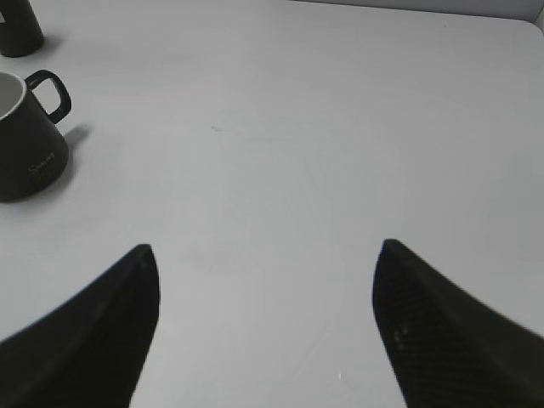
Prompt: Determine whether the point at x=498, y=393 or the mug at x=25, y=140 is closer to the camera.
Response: the point at x=498, y=393

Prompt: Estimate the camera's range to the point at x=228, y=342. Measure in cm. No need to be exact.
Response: 31 centimeters

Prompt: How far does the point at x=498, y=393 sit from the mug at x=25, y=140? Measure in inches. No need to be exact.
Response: 16 inches

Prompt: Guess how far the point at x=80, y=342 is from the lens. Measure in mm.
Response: 73 millimeters

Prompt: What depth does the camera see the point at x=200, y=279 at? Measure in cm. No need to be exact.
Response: 35 centimeters

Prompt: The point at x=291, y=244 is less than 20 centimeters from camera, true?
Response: no

